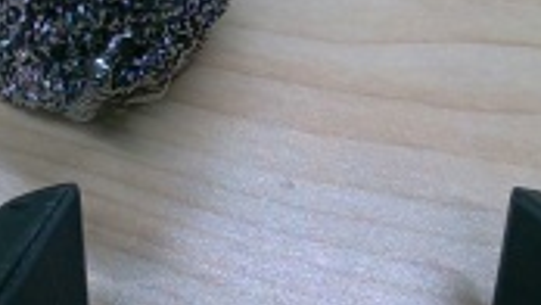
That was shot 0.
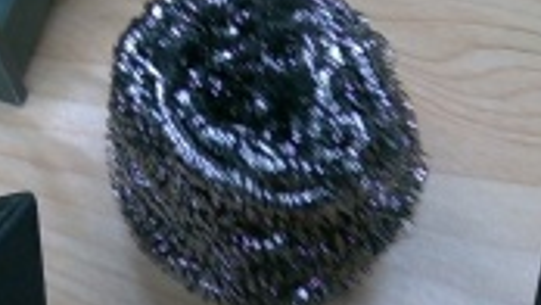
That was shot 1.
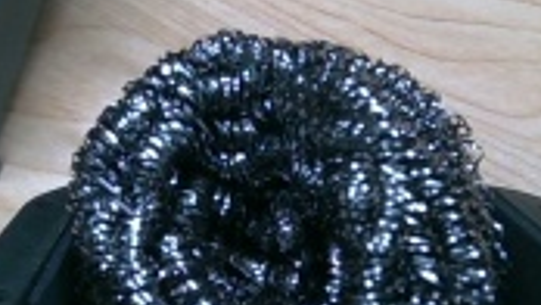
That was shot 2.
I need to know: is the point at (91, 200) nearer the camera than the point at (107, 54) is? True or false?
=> True.
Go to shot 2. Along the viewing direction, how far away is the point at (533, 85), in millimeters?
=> 137 millimeters.
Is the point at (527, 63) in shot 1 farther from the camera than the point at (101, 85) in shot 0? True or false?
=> True.
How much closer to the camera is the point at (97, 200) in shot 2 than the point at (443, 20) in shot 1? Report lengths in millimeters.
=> 101 millimeters.
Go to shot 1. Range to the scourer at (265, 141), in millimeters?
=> 105 millimeters.
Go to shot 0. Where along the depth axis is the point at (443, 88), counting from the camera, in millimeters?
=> 133 millimeters.
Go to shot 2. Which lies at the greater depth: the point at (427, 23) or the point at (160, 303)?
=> The point at (427, 23).
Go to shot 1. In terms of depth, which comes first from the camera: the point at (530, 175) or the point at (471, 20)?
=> The point at (530, 175).
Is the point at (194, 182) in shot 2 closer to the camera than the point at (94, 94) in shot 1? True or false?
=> True.
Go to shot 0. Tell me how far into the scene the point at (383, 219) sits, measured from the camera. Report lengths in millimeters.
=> 116 millimeters.
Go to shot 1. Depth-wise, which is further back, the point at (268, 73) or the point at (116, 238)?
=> The point at (116, 238).
